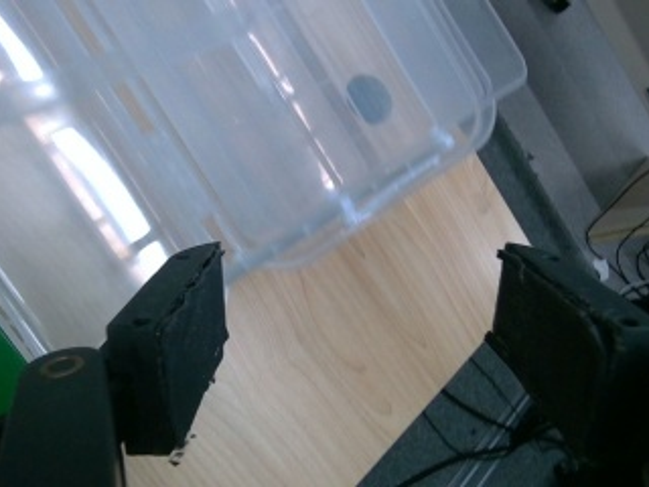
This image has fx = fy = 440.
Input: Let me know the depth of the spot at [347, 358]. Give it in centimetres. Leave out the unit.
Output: 35.3
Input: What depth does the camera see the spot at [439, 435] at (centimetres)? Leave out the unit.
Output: 106.0
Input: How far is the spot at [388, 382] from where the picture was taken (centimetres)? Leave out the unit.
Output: 36.4
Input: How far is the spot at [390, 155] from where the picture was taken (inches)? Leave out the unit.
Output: 16.0
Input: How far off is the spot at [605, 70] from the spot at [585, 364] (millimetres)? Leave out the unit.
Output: 1980
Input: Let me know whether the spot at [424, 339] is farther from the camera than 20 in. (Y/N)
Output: N
